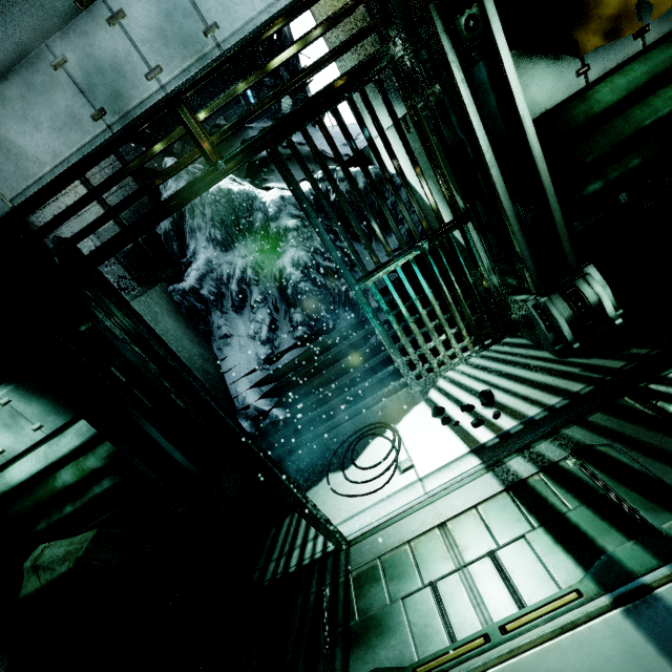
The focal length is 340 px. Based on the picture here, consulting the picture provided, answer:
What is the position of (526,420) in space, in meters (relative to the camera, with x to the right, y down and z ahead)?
(1.65, 0.73, 2.90)

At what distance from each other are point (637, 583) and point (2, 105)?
5123 millimetres

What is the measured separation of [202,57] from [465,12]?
76.9 inches

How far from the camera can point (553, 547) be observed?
2088 millimetres

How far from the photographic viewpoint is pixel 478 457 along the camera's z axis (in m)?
2.87

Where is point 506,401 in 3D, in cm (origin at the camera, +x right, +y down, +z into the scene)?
(161, 62, 318)

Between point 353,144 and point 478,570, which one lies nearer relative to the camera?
point 478,570

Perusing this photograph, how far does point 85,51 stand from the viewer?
2451 mm

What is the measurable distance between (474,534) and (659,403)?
5.41 feet

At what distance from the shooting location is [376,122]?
2914mm

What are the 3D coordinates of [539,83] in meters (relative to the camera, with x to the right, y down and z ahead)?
(1.73, -2.16, 2.87)

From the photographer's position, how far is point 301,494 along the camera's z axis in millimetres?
2605

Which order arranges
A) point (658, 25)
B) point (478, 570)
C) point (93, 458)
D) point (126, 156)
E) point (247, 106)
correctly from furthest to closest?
point (247, 106), point (126, 156), point (93, 458), point (658, 25), point (478, 570)

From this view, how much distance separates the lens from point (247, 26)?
2506 mm

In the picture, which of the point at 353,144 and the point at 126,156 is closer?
the point at 353,144

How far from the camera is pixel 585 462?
2.38 m

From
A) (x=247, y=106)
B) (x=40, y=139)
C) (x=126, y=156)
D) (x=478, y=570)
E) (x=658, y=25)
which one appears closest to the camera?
(x=478, y=570)

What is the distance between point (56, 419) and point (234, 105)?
1217 cm

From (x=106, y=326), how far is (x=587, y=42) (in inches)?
192

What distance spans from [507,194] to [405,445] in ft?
8.22

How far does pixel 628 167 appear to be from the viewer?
3.30 metres

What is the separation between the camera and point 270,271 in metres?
4.81

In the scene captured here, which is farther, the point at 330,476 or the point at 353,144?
the point at 330,476
